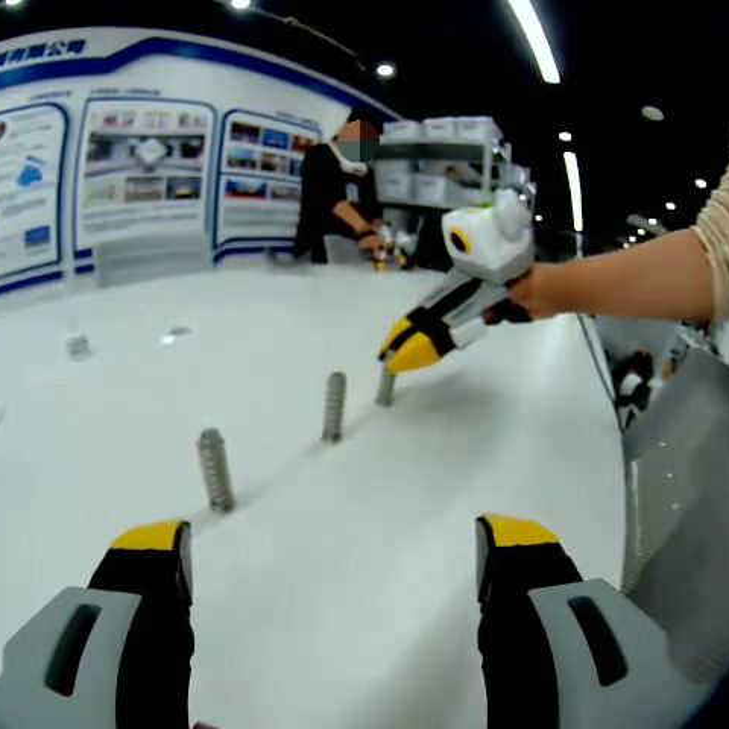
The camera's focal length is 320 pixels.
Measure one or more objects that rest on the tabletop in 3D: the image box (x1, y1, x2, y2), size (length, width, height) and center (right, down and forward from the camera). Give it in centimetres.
- metal spring: [197, 428, 235, 513]; [1.5, 0.8, 5.8]; [-8.3, 6.5, 16.2] cm

